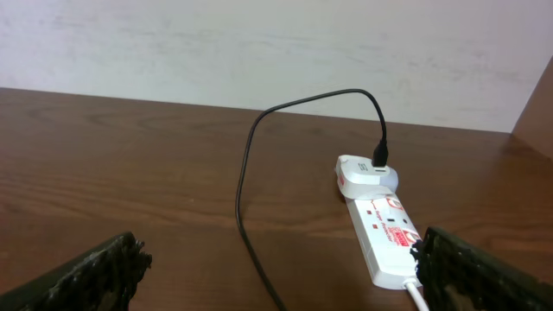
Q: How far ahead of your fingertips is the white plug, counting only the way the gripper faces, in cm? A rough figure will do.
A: approximately 17 centimetres
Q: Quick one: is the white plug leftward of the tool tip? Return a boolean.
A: false
